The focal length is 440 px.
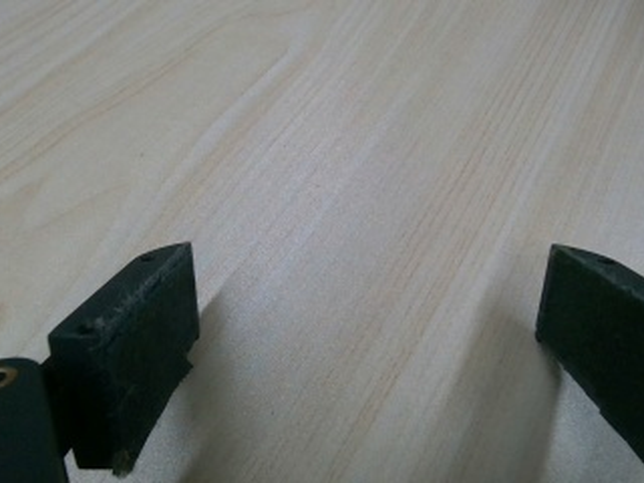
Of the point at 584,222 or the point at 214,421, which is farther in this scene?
the point at 584,222

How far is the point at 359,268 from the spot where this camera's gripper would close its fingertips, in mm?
3

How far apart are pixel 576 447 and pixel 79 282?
0.399 feet

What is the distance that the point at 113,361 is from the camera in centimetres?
6.2

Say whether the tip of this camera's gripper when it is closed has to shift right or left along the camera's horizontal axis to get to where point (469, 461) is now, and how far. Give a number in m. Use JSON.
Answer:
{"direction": "right", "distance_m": 0.019}

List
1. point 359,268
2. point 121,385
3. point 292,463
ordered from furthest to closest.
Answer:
point 359,268
point 292,463
point 121,385

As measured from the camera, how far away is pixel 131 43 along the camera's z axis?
153mm

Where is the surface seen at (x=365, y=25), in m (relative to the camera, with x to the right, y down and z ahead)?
(0.016, -0.079, 0.158)

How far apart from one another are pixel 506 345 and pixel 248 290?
6.3 centimetres

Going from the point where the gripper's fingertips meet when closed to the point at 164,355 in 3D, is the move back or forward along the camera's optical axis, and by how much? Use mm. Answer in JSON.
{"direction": "back", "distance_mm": 37}

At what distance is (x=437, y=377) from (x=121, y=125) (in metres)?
0.12

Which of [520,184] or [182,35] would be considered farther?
[182,35]

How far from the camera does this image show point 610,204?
121 mm

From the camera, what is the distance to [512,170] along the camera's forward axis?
127 millimetres

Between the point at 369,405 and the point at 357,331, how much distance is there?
0.02m

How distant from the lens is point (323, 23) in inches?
6.25

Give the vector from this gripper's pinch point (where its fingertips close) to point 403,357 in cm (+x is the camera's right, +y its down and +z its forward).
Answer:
(0.7, 1.9, -1.2)

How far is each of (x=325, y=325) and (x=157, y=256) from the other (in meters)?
0.04

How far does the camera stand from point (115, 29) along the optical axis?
0.516ft

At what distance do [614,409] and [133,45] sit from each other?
0.559 feet

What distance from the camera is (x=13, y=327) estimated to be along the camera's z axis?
0.10 meters

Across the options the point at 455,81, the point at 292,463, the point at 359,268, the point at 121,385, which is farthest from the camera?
the point at 455,81

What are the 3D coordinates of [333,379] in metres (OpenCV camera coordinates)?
(0.003, 0.031, 0.099)

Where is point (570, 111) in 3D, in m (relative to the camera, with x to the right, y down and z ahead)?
(0.080, -0.042, 0.138)

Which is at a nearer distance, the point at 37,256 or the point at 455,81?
the point at 37,256

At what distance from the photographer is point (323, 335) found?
0.10 m

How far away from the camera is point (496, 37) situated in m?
0.16
